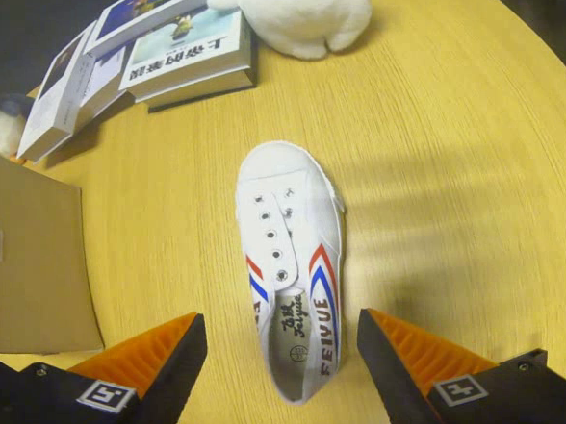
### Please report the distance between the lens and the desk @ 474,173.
Somewhere near 25.6cm.

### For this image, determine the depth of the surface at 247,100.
About 35.4cm from the camera.

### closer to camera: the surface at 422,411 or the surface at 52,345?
It looks like the surface at 422,411 is nearer.

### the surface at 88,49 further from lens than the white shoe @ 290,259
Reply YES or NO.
YES

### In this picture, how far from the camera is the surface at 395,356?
Its depth is about 10.3cm.

